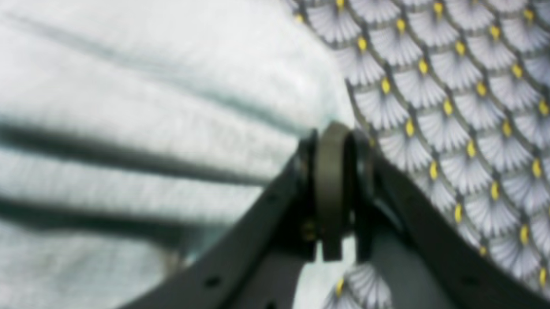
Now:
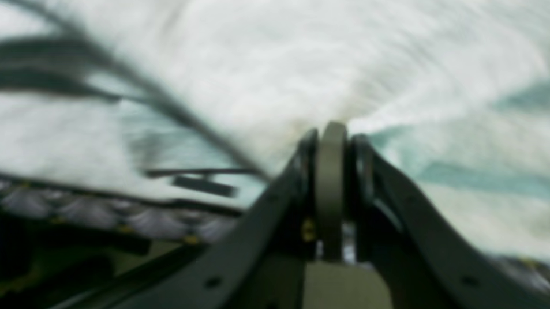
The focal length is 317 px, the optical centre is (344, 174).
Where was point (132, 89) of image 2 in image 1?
out of view
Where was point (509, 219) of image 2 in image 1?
out of view
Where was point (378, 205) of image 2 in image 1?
on the gripper
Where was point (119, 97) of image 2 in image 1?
out of view
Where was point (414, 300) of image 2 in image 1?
on the gripper
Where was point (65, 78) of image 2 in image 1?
out of view
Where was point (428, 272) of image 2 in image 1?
on the gripper
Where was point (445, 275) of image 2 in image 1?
on the gripper
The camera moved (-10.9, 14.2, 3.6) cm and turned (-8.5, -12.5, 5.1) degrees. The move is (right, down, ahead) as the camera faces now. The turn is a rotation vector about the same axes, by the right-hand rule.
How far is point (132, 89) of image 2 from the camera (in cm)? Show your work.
Match in image 1: out of view, so can't triangulate
Estimated depth ≈ 16.5 cm
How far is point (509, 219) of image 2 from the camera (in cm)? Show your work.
Match in image 1: out of view, so can't triangulate
Estimated depth ≈ 15.5 cm
